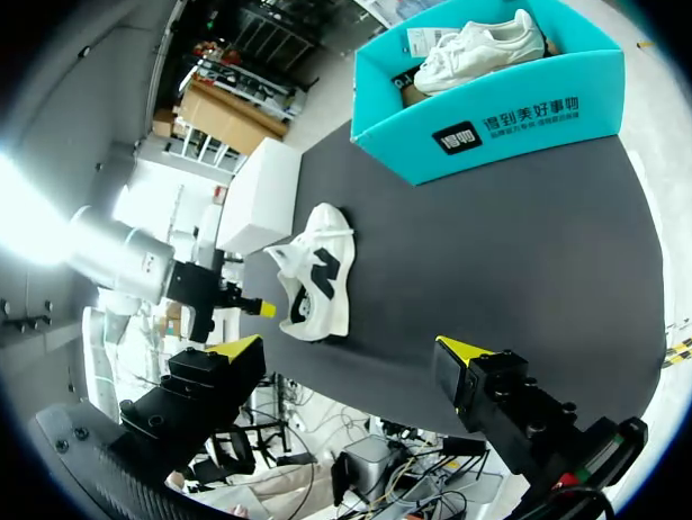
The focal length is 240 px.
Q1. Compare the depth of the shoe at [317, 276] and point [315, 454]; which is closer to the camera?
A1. shoe at [317, 276]

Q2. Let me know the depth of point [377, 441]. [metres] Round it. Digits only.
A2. 0.96

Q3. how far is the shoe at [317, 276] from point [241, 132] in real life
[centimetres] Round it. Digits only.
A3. 346

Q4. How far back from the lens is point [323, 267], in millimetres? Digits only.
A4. 448

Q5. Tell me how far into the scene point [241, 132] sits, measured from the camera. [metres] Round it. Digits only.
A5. 2.91

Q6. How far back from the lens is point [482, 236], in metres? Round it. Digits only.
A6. 0.30

